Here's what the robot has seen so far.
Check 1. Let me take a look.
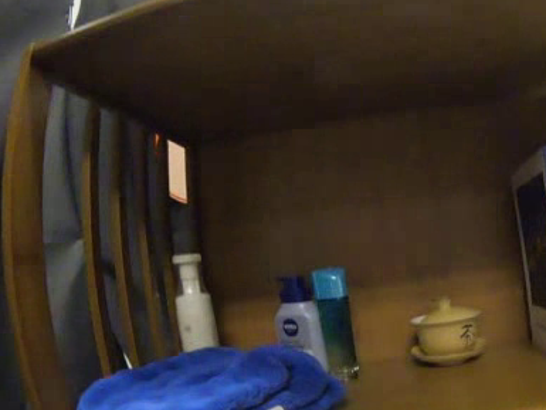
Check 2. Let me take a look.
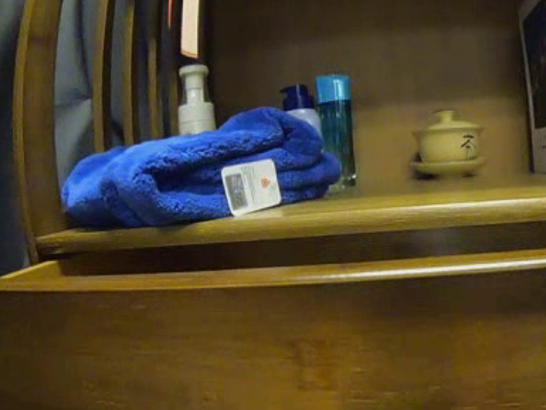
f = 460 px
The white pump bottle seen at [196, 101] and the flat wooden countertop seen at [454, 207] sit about 0.405 m from each other.
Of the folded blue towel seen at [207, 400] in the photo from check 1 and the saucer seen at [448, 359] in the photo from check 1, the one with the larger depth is the saucer.
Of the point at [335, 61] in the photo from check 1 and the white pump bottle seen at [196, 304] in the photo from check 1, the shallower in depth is the point at [335, 61] in the photo from check 1.
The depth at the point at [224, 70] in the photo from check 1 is 0.470 m.
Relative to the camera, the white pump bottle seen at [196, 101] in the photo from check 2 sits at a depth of 0.564 m.
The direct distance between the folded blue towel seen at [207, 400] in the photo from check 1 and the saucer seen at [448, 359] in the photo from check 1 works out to 0.312 m.
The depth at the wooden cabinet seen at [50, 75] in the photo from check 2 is 0.356 m.
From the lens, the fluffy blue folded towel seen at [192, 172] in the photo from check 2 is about 0.299 m away.
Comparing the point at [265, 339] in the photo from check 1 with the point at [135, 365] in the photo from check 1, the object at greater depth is the point at [265, 339] in the photo from check 1.
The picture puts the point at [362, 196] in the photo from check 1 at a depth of 0.629 m.
